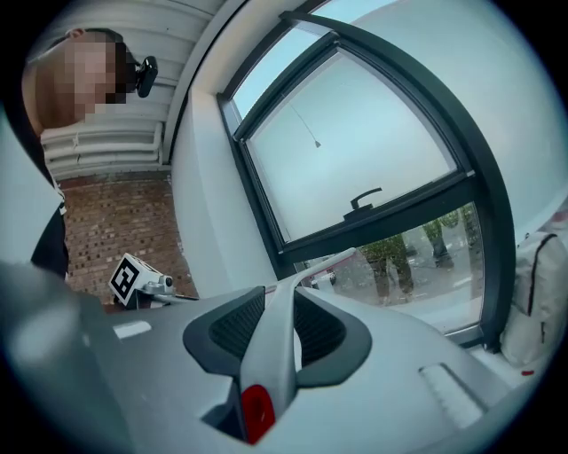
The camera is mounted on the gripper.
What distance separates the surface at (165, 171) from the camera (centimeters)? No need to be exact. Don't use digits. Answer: One hundred forty-eight centimetres.
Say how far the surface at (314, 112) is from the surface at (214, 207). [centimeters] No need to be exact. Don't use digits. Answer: Sixty-seven centimetres.
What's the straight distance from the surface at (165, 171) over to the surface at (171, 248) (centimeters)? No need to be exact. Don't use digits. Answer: One hundred twelve centimetres.
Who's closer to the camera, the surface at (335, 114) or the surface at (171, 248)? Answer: The surface at (335, 114).
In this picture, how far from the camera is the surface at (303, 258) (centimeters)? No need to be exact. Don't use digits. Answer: Sixty-two centimetres.
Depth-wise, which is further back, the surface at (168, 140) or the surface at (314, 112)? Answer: The surface at (168, 140).
